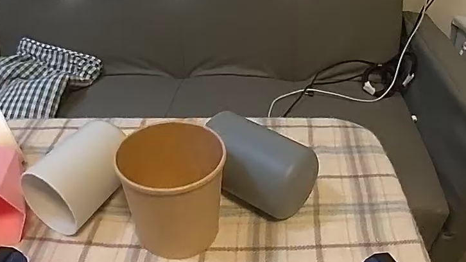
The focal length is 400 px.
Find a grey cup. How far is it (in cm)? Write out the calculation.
Pixel: (264, 164)
Edge pixels: (237, 199), (272, 129)
Size in the image = √((272 − 237)² + (199 − 129)²) = 78 px
Physical size ≈ 7.0 cm
Distance = focal length × physical size / size in the image = 400 × 7.0 / 78 = 35.9 cm
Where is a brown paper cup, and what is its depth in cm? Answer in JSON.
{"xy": [172, 190], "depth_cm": 26.9}
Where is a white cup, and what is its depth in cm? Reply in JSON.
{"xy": [72, 177], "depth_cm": 32.4}
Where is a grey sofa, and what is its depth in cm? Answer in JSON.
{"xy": [209, 15], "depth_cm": 96.7}
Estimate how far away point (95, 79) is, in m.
1.04
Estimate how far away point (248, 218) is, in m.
0.36
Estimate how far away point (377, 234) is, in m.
0.33
